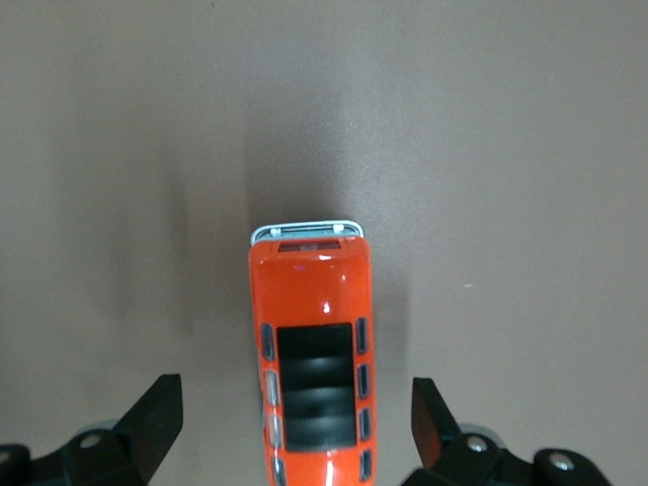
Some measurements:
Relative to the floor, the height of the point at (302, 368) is 5.3 centimetres.
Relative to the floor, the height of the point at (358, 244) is 4.0 centimetres.
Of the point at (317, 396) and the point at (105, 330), the point at (317, 396) is higher.
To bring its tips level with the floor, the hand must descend 3.7 centimetres.
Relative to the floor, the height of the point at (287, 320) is 5.1 centimetres.
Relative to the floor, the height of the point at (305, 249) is 4.4 centimetres.
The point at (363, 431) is 5.2 centimetres above the floor.
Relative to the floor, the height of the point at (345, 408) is 5.4 centimetres.
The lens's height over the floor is 19.0 centimetres.
